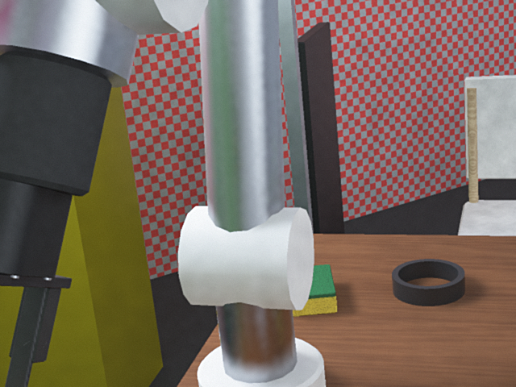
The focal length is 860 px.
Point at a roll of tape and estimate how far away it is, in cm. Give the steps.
Location: (428, 293)
Opposite edges: (392, 282), (464, 282)
Span in the image = 464 - 392 = 72 px
Physical span: about 9.0 cm
Depth = focal length * physical span / span in the image = 860 * 9.0 / 72 = 107.5 cm
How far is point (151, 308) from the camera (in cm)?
271.8
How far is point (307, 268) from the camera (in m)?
0.87
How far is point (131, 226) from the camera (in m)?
2.58
